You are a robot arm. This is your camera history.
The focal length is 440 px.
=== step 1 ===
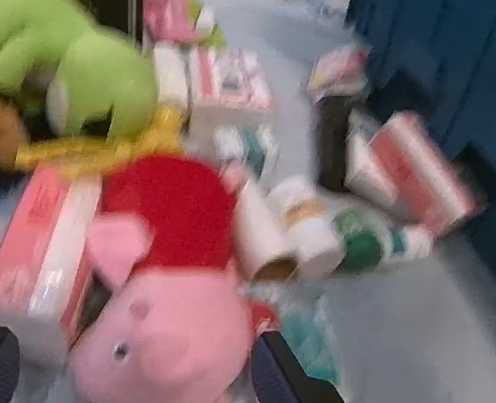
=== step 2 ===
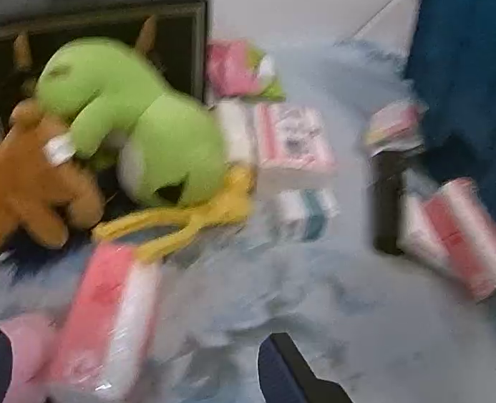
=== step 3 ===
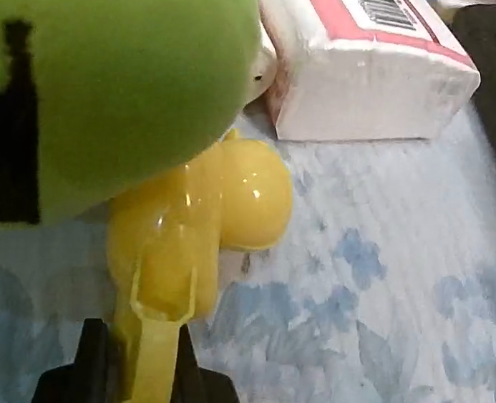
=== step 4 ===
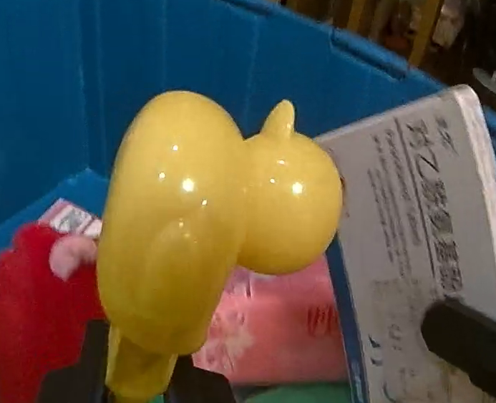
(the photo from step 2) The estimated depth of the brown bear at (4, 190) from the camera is 33.7 cm.
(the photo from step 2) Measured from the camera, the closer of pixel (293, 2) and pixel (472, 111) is pixel (472, 111).
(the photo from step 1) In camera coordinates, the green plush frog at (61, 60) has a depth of 32.4 cm.
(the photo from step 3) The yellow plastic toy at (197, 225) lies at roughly 9.4 cm from the camera.
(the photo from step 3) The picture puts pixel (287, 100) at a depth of 14.0 cm.
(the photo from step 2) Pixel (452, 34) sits 41.1 cm from the camera.
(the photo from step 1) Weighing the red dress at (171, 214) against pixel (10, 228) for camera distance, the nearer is pixel (10, 228).
